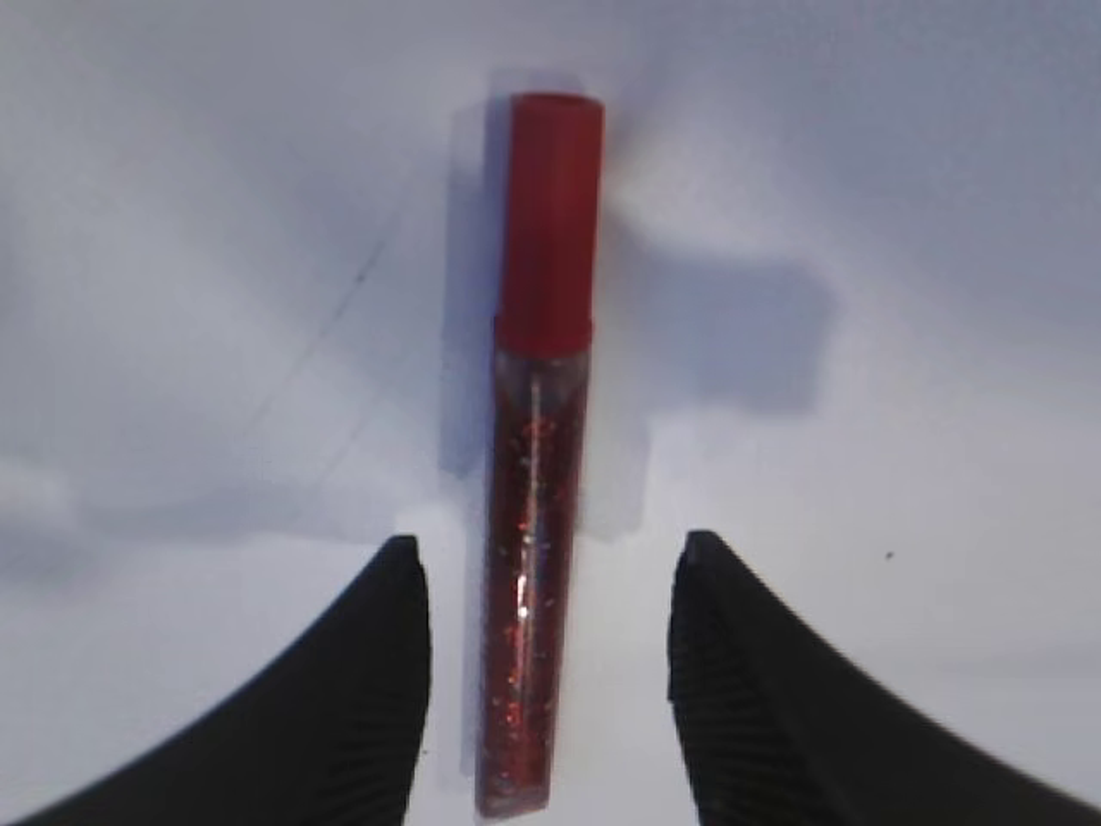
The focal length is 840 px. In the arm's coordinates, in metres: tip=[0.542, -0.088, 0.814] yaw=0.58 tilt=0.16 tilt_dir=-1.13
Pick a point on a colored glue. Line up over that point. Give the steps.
Colored glue: at (539, 517)
Spot straight below the gripper: (546, 515)
Error right in the picture ≈ -0.001 m
Error up in the picture ≈ 0.000 m
Picture right, in the arm's axes = (cos(yaw), sin(yaw)) = (cos(0.58), sin(0.58)) = (0.836, 0.548)
Picture up, in the arm's axes = (-sin(yaw), cos(yaw)) = (-0.548, 0.836)
Move = error right × picture right + error up × picture up = -0.001 × (0.836, 0.548) + 0.000 × (-0.548, 0.836) = (-0.001, -0.001) m
Goal = tip + move = (0.542, -0.088) + (-0.001, -0.001) = (0.541, -0.089) m
Length of the move = √((-0.001)² + (-0.001)²) = 0.001 m
Lined up already (within 0.02 m)? 0.001 < 0.02, so yes
